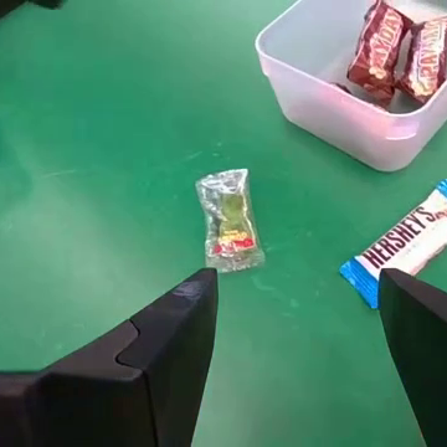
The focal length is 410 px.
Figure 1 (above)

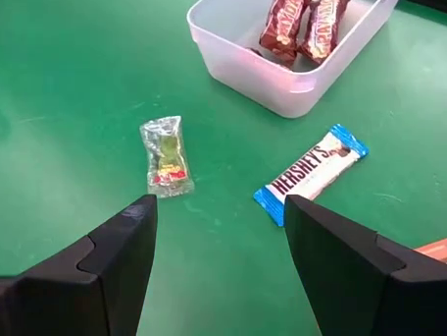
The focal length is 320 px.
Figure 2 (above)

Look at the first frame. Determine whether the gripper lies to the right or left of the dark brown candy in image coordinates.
left
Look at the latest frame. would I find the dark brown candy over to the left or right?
right
